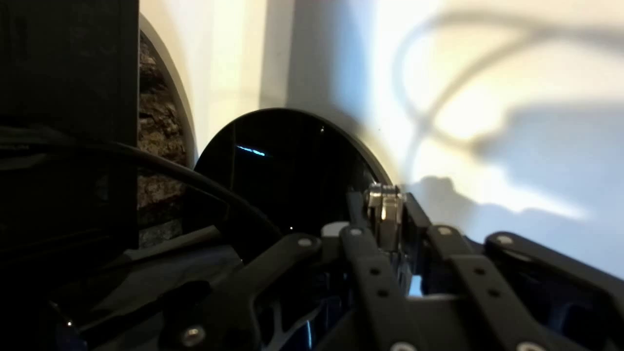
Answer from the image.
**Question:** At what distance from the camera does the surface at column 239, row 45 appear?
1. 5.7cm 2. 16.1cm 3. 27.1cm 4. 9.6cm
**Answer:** 3

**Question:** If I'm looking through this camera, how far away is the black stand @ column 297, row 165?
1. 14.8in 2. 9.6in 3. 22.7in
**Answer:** 2

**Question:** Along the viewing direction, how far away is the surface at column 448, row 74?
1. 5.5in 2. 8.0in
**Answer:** 2

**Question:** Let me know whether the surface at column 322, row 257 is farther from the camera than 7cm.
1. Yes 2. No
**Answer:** 1

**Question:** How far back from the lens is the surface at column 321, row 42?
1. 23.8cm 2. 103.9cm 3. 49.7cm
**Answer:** 1

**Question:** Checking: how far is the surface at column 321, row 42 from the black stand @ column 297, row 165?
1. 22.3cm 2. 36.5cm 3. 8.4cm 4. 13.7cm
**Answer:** 3

